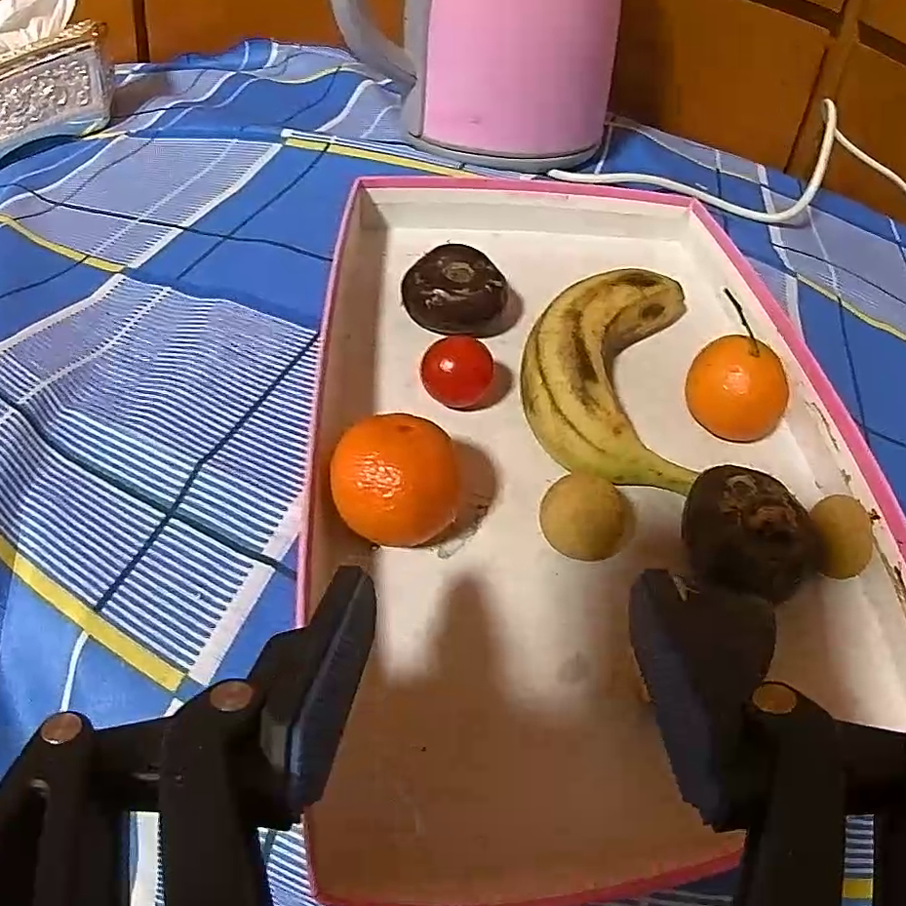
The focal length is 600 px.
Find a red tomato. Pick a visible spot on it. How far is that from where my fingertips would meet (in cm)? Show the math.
Where the fingertips would meet: pixel (498, 576), depth ≈ 13.1 cm
Red tomato: pixel (457, 364), depth ≈ 20.4 cm
Ahead = object depth − fingertip depth = 20.4 − 13.1 = 7.3 cm
Right of the fingertips ≈ -1.4 cm
Down from the fingertips ≈ -5.4 cm
Straight-line distance = √(ahead² + right² + down²) = √(7.3² + (-1.4)² + (-5.4)²) = 9.2 cm
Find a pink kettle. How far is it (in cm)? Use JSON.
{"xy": [501, 69], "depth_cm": 31.2}
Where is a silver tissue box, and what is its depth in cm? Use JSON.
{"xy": [52, 87], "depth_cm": 35.2}
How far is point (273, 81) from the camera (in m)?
0.468
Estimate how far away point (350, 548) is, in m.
0.171
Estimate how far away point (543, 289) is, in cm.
27.6
